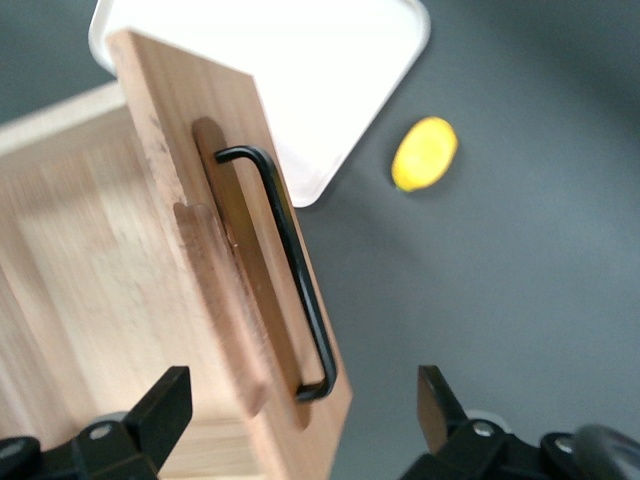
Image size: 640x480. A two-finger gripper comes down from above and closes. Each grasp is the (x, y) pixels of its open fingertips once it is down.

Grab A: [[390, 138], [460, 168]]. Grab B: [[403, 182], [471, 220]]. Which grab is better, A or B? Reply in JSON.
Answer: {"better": "A", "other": "finger_hits_object"}

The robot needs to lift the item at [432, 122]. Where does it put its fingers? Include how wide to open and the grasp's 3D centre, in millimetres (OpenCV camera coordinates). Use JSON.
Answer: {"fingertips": [[393, 143], [454, 169]], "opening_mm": 74, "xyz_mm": [112, -95, 434]}

